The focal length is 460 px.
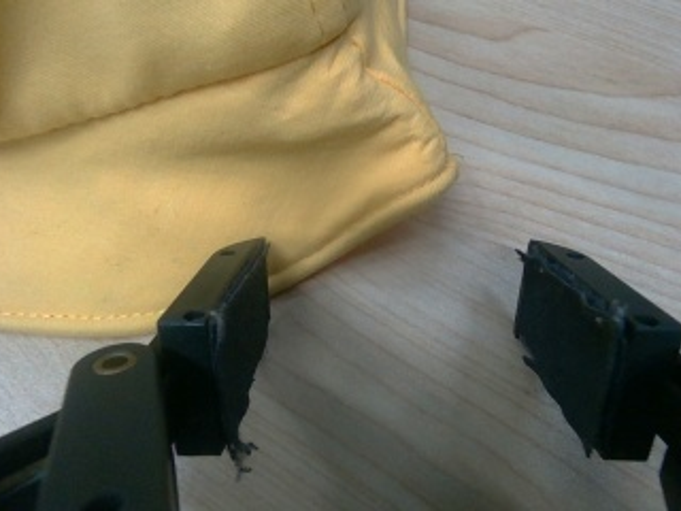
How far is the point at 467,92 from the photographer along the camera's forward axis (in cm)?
14.1

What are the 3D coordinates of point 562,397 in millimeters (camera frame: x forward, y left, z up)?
(77, -37, -24)

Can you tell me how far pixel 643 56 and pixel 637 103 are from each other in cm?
2.1

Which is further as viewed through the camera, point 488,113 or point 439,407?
point 488,113

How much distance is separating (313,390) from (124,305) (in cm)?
4.4

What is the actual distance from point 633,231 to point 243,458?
4.37 inches

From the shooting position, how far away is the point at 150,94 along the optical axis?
0.353 ft

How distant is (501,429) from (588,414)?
0.03 metres

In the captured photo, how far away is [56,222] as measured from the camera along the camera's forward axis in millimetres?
101

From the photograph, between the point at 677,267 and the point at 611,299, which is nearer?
the point at 611,299

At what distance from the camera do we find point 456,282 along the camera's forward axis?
114 millimetres

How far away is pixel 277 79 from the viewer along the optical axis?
9.5 centimetres

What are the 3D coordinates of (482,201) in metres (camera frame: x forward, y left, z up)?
(0.124, -0.038, 0.015)

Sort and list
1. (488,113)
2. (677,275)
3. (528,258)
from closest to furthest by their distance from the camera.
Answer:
(528,258) < (677,275) < (488,113)

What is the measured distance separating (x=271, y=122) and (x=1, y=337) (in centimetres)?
7.5

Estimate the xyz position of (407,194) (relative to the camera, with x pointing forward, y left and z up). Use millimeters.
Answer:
(91, -13, 12)

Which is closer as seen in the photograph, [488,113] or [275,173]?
[275,173]

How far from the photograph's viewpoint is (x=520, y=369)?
10.5cm

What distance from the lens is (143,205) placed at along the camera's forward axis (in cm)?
9.8

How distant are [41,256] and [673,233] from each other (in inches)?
6.01

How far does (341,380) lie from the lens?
4.09 inches

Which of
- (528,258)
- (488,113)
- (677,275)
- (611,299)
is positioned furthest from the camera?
(488,113)

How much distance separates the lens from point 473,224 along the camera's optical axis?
121 millimetres
